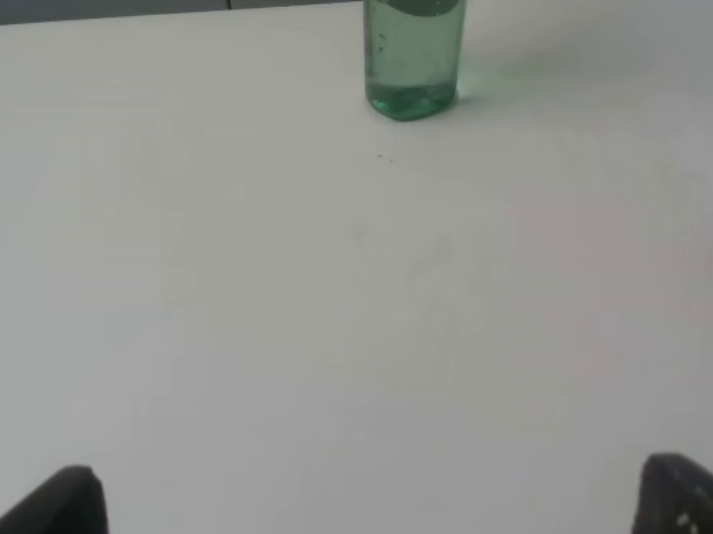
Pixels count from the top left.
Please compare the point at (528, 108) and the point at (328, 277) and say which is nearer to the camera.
point at (328, 277)
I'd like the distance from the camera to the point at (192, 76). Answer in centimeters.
53.2
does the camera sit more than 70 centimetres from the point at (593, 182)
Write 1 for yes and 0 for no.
0
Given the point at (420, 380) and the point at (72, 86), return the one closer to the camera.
point at (420, 380)
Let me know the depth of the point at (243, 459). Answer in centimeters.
35.1
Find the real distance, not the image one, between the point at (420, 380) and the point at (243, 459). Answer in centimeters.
8.8
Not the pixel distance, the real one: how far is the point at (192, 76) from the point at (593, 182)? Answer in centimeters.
25.9
